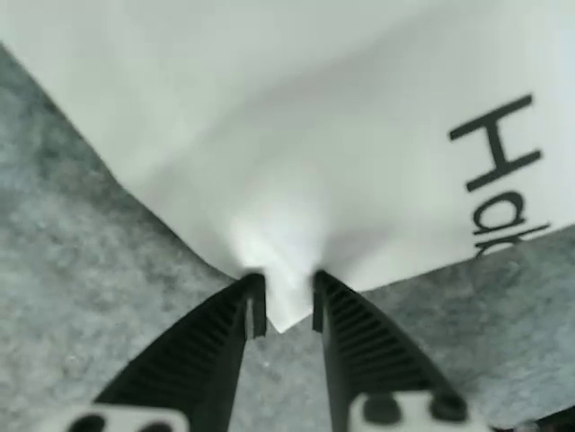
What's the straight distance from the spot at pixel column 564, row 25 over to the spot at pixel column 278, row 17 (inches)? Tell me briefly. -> About 2.5 in.
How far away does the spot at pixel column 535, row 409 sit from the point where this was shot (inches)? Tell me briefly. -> 8.6 in from the camera.
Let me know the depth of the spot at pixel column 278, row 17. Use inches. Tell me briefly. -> Roughly 3.2 in from the viewpoint.
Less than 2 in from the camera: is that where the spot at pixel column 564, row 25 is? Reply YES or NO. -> NO
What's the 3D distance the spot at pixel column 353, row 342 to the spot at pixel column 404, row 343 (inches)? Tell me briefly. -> My estimate is 0.5 in.
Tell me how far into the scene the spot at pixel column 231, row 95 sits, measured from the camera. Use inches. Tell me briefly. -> Somewhere near 3.6 in.
